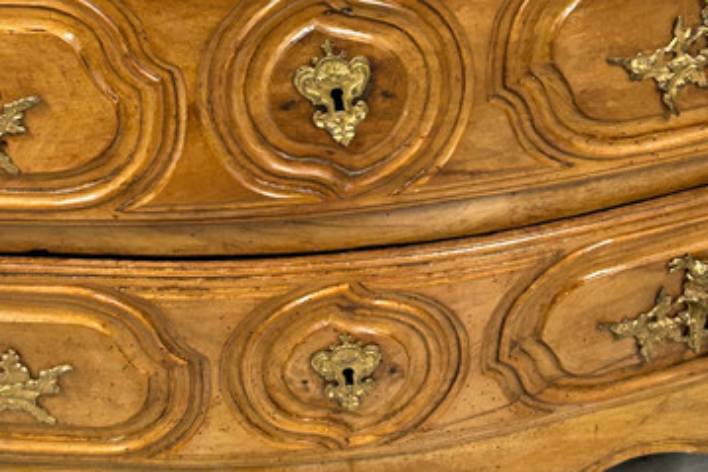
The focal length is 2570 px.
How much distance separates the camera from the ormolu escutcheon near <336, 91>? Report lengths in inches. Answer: Roughly 65.9 inches
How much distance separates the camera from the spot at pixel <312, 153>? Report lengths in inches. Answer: Roughly 66.5 inches
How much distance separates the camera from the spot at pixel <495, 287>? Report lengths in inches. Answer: Roughly 69.2 inches
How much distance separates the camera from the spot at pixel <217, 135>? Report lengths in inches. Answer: Roughly 66.2 inches
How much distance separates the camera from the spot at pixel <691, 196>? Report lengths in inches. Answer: Roughly 70.7 inches
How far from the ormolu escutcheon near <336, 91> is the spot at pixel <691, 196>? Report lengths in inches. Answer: Roughly 11.4 inches
